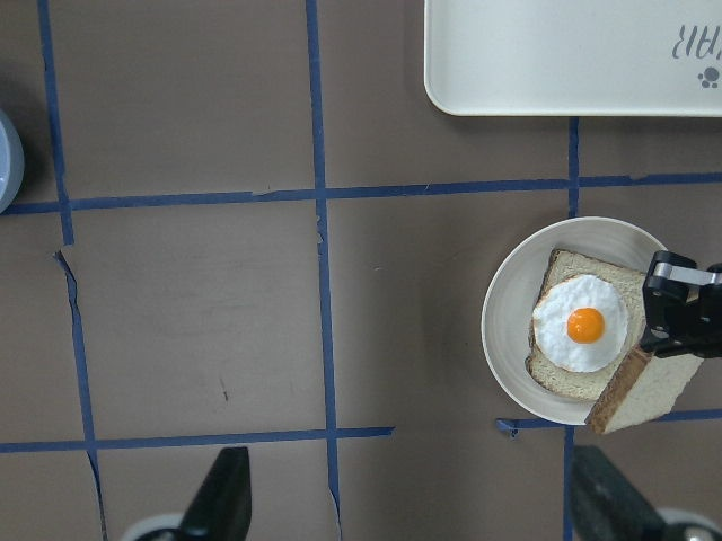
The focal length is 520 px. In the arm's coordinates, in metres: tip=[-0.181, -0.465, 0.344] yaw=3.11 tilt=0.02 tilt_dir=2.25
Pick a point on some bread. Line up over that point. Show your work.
Bread: at (645, 386)
Where the gripper would land: (371, 286)
Gap right in the picture ≈ 0.206 m
Gap up in the picture ≈ -0.061 m
Picture right, in the arm's axes = (cos(yaw), sin(yaw)) = (cos(3.11), sin(3.11)) = (-1.000, 0.032)
Picture up, in the arm's axes = (-sin(yaw), cos(yaw)) = (-0.032, -1.000)
Move = gap right · picture right + gap up · picture up = 0.206 · (-1.000, 0.032) + (-0.061) · (-0.032, -1.000) = (-0.204, 0.068) m
Target = tip + move = (-0.181, -0.465) + (-0.204, 0.068) = (-0.385, -0.397) m
Distance to move = √((-0.204)² + 0.068²) = 0.215 m
Lined up before the move (within 0.02 m)? 0.215 ≥ 0.02, so no
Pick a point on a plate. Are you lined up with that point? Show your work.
Plate: at (607, 239)
Where the gripper would land: (371, 286)
Gap right in the picture ≈ 0.223 m
Gap up in the picture ≈ 0.045 m
Picture right, in the arm's axes = (cos(yaw), sin(yaw)) = (cos(3.11), sin(3.11)) = (-1.000, 0.032)
Picture up, in the arm's axes = (-sin(yaw), cos(yaw)) = (-0.032, -1.000)
Move = gap right · picture right + gap up · picture up = 0.223 · (-1.000, 0.032) + 0.045 · (-0.032, -1.000) = (-0.224, -0.038) m
Target = tip + move = (-0.181, -0.465) + (-0.224, -0.038) = (-0.405, -0.503) m
Distance to move = √((-0.224)² + (-0.038)²) = 0.227 m
Lined up (within 0.02 m)? 0.227 ≥ 0.02, so no
